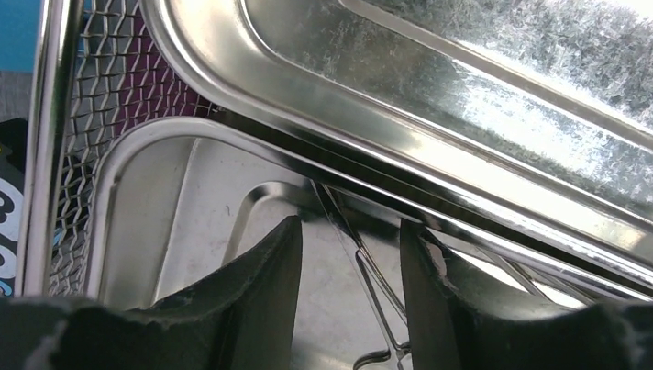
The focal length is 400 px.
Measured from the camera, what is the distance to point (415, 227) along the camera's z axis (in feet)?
0.408

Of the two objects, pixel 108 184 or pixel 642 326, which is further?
pixel 108 184

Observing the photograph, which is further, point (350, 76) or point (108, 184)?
point (350, 76)

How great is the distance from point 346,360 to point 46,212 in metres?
0.141

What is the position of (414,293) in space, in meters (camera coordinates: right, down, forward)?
(0.023, 0.029, 0.104)

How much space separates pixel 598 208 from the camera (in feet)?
0.462

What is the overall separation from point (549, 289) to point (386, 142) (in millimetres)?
98

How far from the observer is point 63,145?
0.316ft

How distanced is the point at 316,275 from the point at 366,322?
0.107 ft

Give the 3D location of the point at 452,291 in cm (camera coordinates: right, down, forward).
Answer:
(2.5, 2.1, 7.8)

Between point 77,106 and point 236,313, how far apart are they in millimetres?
67

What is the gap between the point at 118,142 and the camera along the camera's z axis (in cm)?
11.0

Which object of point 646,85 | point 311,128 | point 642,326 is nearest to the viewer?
point 642,326

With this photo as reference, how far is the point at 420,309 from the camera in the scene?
0.315 feet

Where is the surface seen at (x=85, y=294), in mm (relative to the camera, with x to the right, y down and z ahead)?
(-77, 35, 134)

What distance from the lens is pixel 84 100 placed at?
99 mm

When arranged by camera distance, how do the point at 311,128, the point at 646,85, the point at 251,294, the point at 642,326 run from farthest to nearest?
the point at 646,85 → the point at 311,128 → the point at 251,294 → the point at 642,326

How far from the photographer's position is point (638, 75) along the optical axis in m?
0.122

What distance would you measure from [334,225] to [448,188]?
6.8cm

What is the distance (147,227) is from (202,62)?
84 millimetres

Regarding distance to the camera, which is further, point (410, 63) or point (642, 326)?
point (410, 63)

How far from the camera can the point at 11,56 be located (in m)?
0.133

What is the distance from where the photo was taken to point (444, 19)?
0.410 ft
